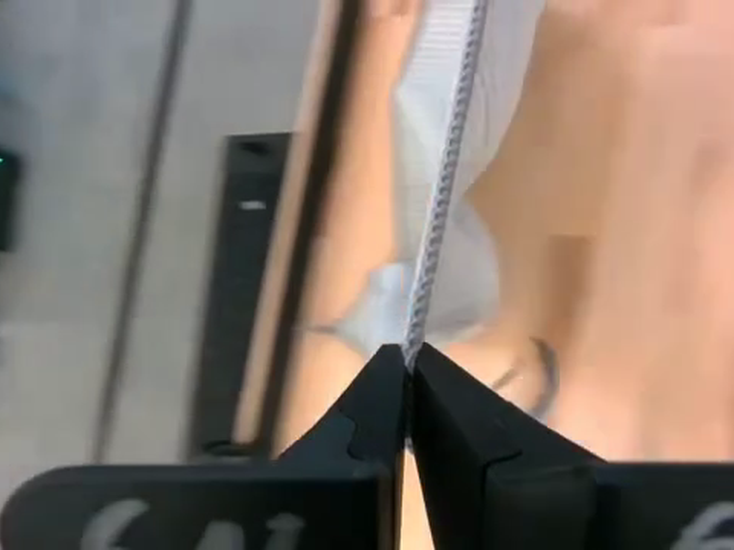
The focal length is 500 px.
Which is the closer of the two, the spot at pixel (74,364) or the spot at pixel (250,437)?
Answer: the spot at pixel (250,437)
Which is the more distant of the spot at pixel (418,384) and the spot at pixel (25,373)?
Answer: the spot at pixel (25,373)
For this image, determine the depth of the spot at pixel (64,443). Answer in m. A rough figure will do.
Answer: 2.1 m
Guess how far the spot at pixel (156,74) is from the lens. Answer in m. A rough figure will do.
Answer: 1.9 m
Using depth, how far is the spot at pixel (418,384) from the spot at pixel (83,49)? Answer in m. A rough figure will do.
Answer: 2.6 m
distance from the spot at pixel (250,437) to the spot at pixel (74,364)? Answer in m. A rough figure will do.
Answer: 2.0 m
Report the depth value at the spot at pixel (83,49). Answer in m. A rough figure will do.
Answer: 2.2 m
